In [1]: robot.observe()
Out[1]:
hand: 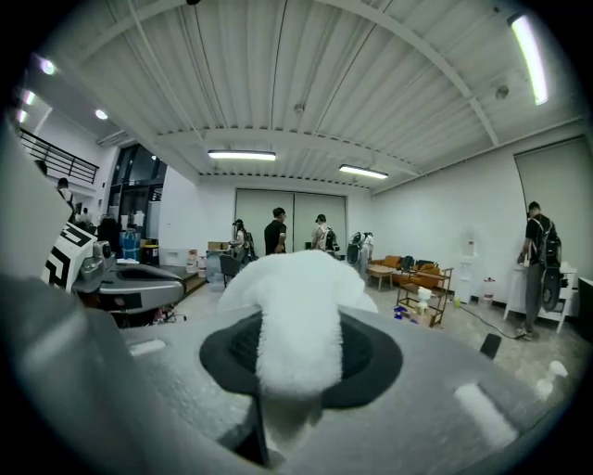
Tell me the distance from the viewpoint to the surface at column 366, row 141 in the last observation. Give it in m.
I'd say 2.11 m.
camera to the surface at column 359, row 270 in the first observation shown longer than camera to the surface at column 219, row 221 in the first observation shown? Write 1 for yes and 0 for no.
0
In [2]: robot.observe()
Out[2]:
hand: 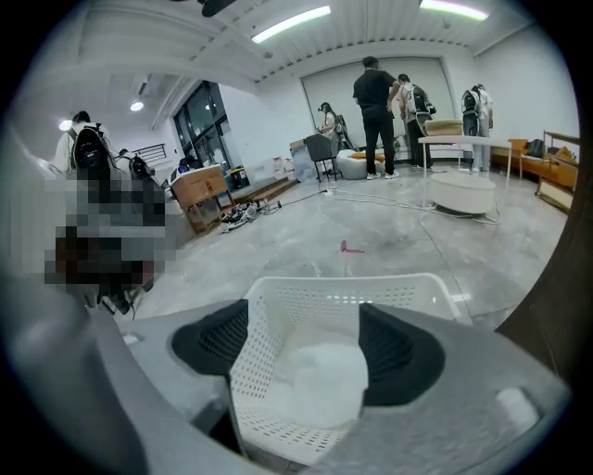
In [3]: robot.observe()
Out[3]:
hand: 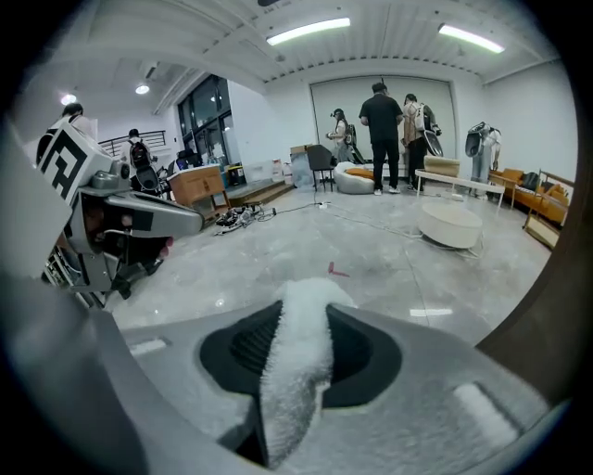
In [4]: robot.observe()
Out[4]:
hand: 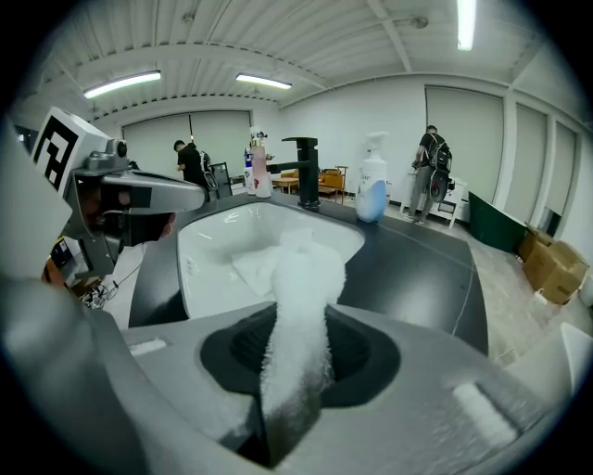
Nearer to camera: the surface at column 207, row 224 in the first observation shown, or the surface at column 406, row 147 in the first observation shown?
The surface at column 406, row 147 in the first observation shown is closer.
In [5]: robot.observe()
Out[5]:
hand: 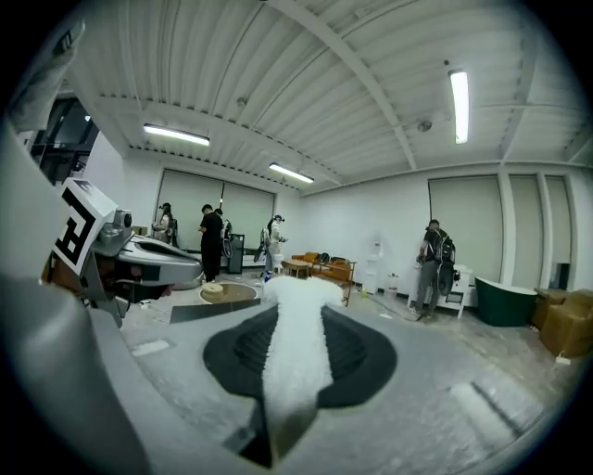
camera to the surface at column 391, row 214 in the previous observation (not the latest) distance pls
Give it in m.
The depth is 2.25 m.
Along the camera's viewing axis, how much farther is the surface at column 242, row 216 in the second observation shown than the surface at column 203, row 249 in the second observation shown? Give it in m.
Something like 0.29 m.
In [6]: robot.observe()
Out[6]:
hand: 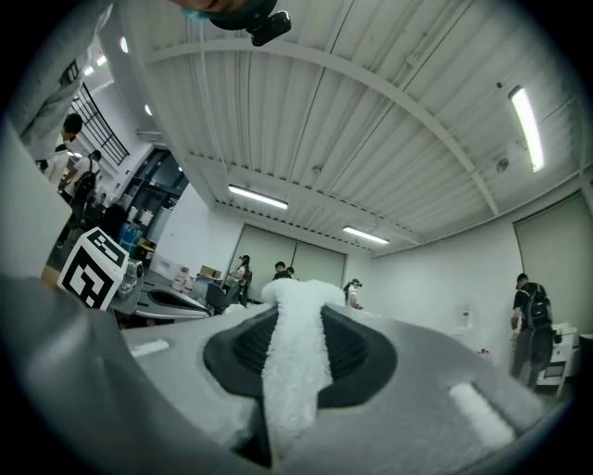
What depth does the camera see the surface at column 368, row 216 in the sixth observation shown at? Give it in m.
About 2.66 m.
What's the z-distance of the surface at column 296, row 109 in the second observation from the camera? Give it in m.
2.75 m from the camera.
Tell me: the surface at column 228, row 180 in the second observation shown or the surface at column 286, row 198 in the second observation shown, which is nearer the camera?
Going with the surface at column 286, row 198 in the second observation shown.
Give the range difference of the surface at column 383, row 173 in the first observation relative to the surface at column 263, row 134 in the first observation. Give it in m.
0.68 m more distance.
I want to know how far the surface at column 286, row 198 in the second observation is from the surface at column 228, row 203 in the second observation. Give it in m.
About 0.94 m, straight-line.
